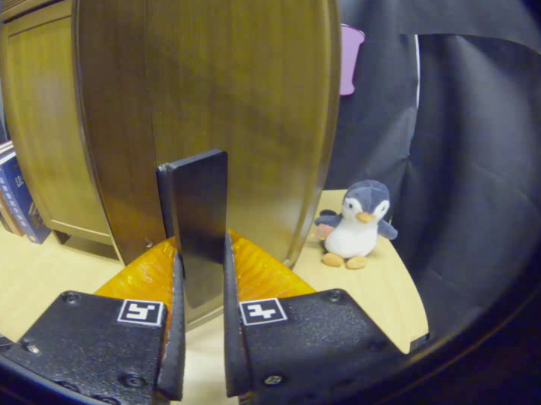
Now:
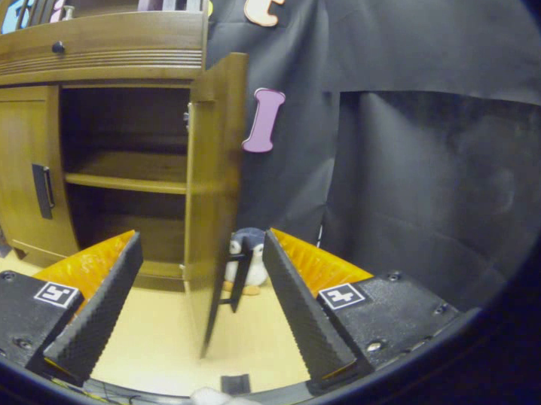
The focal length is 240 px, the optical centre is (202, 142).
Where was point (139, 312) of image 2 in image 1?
hidden
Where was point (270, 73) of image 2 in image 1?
[347, 11]
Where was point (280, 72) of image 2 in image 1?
[356, 11]
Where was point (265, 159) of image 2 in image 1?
[348, 104]
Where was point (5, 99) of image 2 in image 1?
[34, 25]
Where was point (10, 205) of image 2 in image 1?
[46, 175]
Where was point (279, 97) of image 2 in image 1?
[360, 36]
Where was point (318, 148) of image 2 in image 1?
[397, 95]
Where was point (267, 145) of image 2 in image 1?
[350, 88]
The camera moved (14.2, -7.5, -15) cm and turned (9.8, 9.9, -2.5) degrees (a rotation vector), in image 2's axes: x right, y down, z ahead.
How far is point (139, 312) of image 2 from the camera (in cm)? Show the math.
Same point in image 1: hidden, so can't triangulate
Depth: about 45.4 cm
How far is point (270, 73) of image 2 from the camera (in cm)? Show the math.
Same point in image 1: (347, 11)
Lens distortion: too large to triangulate
Depth: about 96.0 cm
